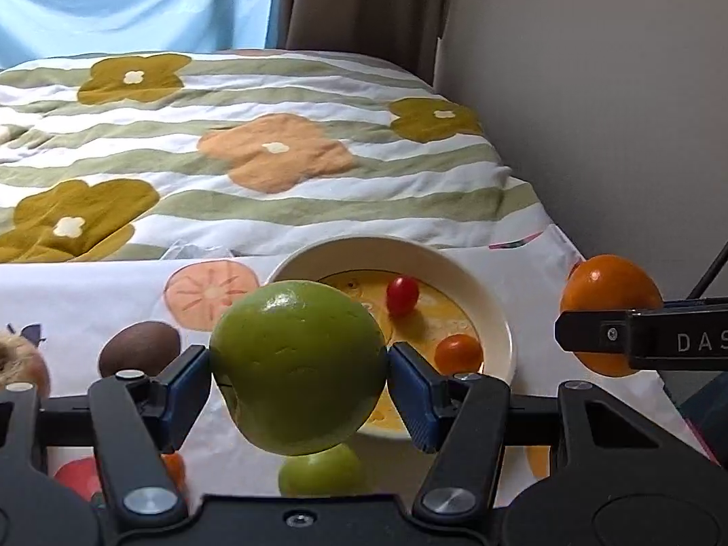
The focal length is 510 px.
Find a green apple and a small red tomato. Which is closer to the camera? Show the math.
Green apple: pixel (299, 359), depth ≈ 12.9 cm
Small red tomato: pixel (401, 298), depth ≈ 40.8 cm
Depths: 12.9 < 40.8
Closer to the camera: green apple
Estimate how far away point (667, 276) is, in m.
0.77
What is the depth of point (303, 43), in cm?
151.9
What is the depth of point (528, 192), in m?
0.88
